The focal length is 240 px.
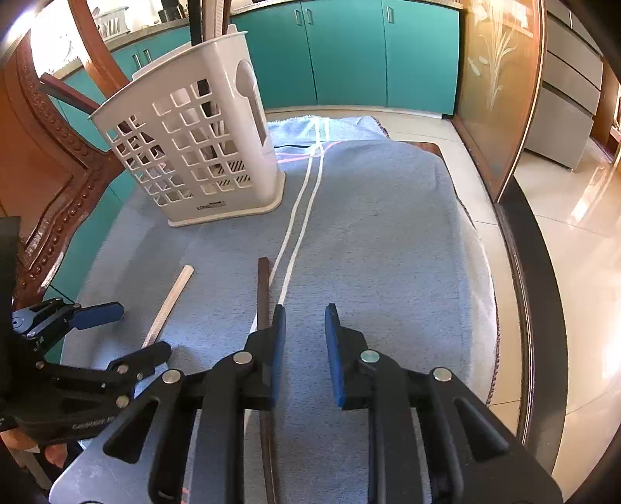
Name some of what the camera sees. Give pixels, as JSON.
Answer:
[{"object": "wood-framed glass panel", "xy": [501, 78]}]

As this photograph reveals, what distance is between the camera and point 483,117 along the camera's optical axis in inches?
28.18

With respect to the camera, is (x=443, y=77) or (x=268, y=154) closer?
(x=268, y=154)

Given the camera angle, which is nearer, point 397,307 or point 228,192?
point 397,307

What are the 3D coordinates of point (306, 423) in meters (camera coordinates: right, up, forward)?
(0.000, -0.095, 0.107)

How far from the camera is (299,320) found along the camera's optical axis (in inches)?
5.66

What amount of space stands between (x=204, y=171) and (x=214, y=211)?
48 mm

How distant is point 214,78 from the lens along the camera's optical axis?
4.23 inches

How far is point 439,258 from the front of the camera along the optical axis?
0.14m

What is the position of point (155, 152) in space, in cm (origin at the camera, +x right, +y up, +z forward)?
(-12.1, 8.0, 15.2)

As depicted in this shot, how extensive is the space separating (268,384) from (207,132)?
0.15 metres

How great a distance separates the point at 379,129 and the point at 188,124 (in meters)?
0.20

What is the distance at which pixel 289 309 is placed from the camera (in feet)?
0.49

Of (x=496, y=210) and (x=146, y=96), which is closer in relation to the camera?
(x=146, y=96)

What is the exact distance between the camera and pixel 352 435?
3.91 inches

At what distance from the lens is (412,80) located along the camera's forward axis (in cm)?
97.0

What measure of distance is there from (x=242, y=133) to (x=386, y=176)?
11.8cm

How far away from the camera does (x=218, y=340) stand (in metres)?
0.14
